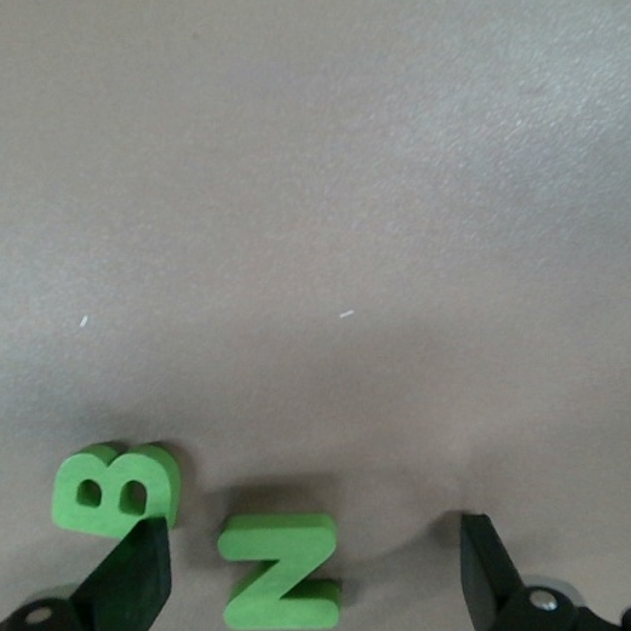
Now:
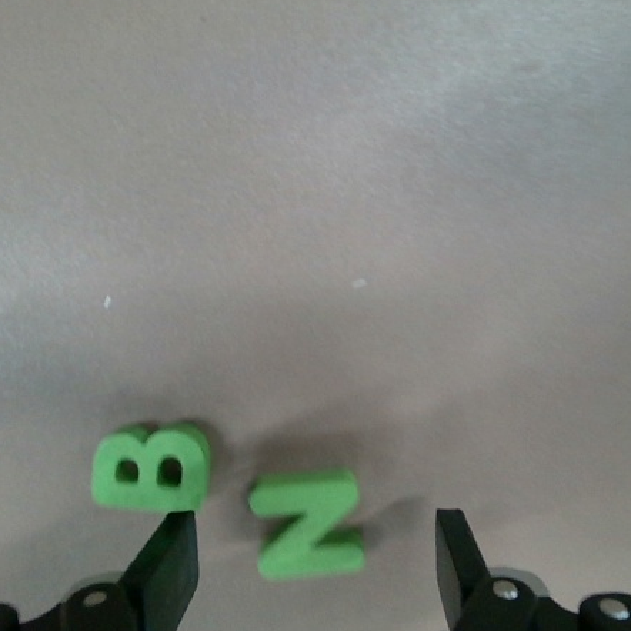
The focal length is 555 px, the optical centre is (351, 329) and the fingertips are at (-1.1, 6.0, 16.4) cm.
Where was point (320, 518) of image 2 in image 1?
[292, 566]
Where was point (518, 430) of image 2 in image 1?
[519, 484]
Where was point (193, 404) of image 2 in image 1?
[166, 431]
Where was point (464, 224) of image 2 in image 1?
[462, 255]
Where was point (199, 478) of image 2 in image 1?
[164, 507]
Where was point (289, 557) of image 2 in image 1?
[257, 606]
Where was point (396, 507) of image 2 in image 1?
[378, 560]
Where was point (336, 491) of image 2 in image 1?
[312, 539]
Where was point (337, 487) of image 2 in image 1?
[314, 535]
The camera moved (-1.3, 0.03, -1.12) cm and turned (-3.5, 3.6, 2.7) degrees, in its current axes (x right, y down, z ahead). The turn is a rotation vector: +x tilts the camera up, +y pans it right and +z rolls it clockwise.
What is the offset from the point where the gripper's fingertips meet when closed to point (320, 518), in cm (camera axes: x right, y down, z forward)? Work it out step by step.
Match in image 1: (292, 566)
Lens distortion: small
With the camera's turn undone = (292, 566) rotated by (3.5, -3.6, -2.7) degrees = (269, 532)
Parallax in x = 269 - 320 = -51 px
Pixels from centre = 269 - 351 = -82 px
Depth = (focal length * move right - pixels from centre * move ahead) / parallax = (555 * (-1.3) - (-82) * (-1.12)) / (-51) = (-721.5 - 91.84) / (-51) = -813.34 / (-51) = 15.9 cm
Right of the camera = (x - centre x) * depth / focal length = (320 - 351) * 15.9 / 555 = -0.9 cm
Down from the camera = (y - centre y) * depth / focal length = (518 - 329) * 15.9 / 555 = 5.4 cm
Offset = (right, down, depth) - fingertips = (-0.9, 5.4, 15.9) - (-1.1, 6.0, 16.4) = (0.2, -0.6, -0.5) cm
Would the fingertips close on that exact spot? yes
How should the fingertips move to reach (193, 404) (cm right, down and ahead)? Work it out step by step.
Match in image 1: (166, 431)
Lens distortion: small
With the camera's turn undone = (166, 431) rotated by (3.5, -3.6, -2.7) degrees = (133, 408)
Parallax in x = 133 - 193 = -60 px
Pixels from centre = 133 - 351 = -218 px
Depth = (focal length * move right - pixels from centre * move ahead) / parallax = (555 * (-1.3) - (-218) * (-1.12)) / (-60) = (-721.5 - 244.16) / (-60) = -965.66 / (-60) = 16.1 cm
Right of the camera = (x - centre x) * depth / focal length = (193 - 351) * 16.1 / 555 = -4.6 cm
Down from the camera = (y - centre y) * depth / focal length = (404 - 329) * 16.1 / 555 = 2.2 cm
Offset = (right, down, depth) - fingertips = (-4.6, 2.2, 16.1) - (-1.1, 6.0, 16.4) = (-3.5, -3.8, -0.3) cm
Would the fingertips close on that exact spot? no
